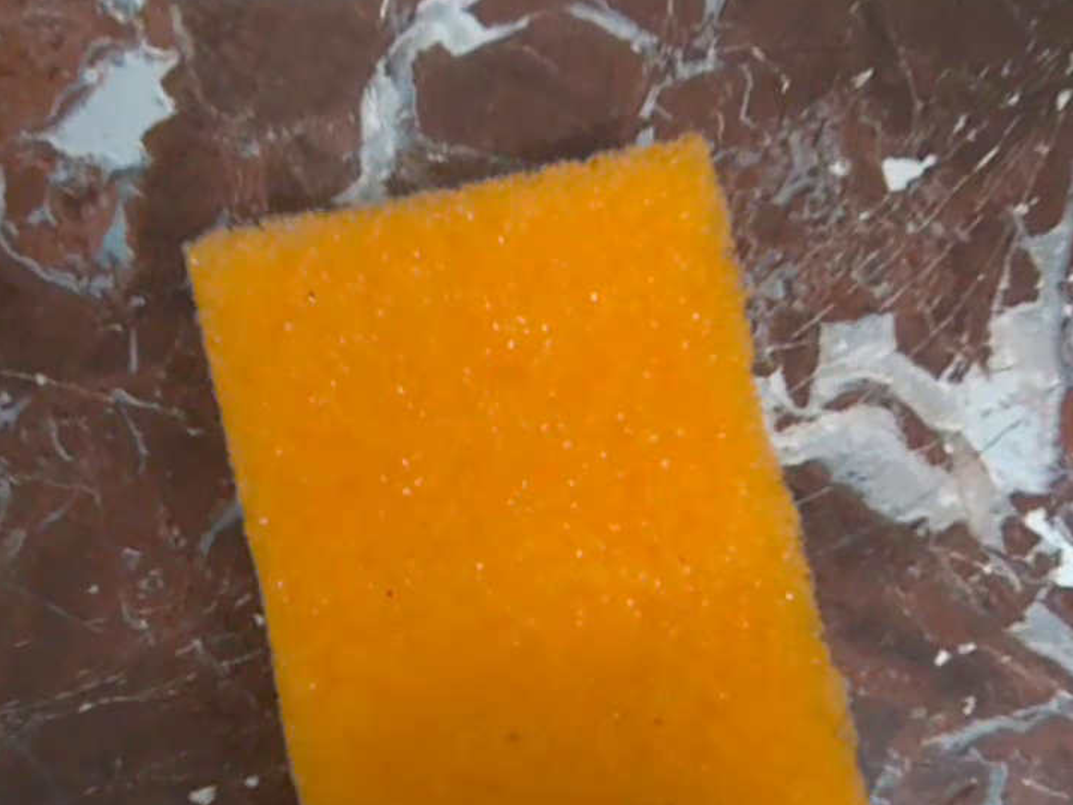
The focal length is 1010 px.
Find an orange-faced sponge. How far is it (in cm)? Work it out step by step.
Pixel: (558, 681)
Edges: (290, 752), (825, 644)
Size in the image = √((825 - 290)² + (752 - 644)²) = 546 px
True size ≈ 6.7 cm
Distance from the camera = focal length · true size / size in the image = 1010 · 6.7 / 546 = 12.4 cm
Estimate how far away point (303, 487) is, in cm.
12.4
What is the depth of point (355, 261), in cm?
12.8
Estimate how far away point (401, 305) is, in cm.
12.8
